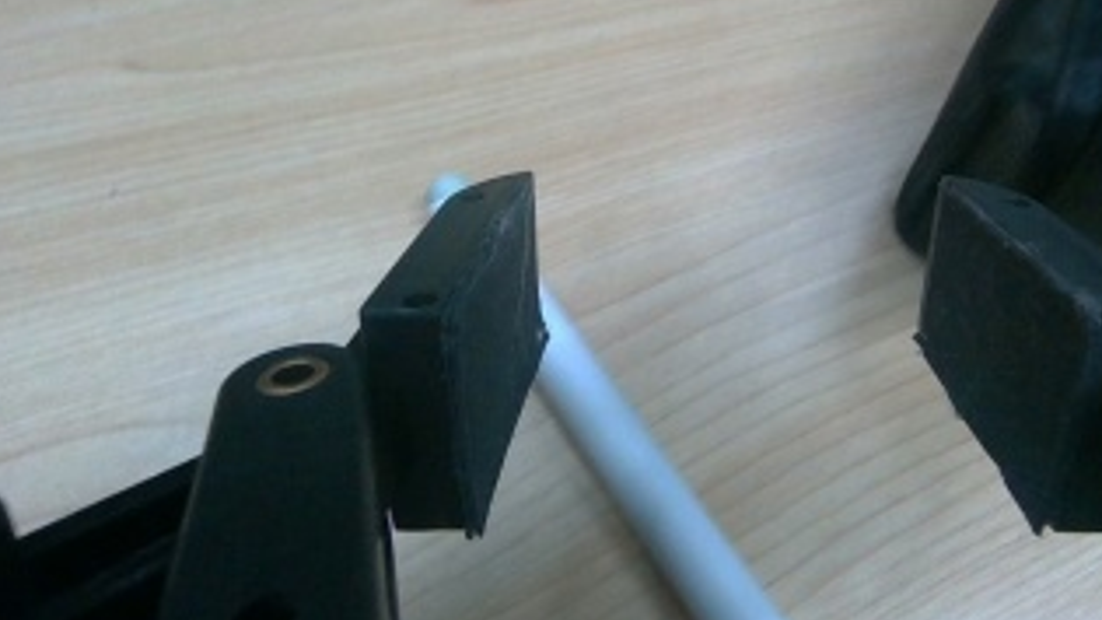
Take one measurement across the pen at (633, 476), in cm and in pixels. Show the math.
Physical span ≈ 1.2 cm
Edge pixels: (610, 493), (662, 457)
Span in the image = √((662 − 610)² + (493 − 457)²) = 63 px
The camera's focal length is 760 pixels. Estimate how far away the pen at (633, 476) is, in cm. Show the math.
Distance = focal length × physical span ÷ span in the image = 760 × 1.2 ÷ 63 = 14.5 cm
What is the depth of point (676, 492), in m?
0.14
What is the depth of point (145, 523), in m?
0.06
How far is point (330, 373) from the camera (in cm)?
7.0
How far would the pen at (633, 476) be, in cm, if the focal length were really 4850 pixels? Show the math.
Distance = focal length × physical span ÷ span in the image = 4850 × 1.2 ÷ 63 = 92.4 cm
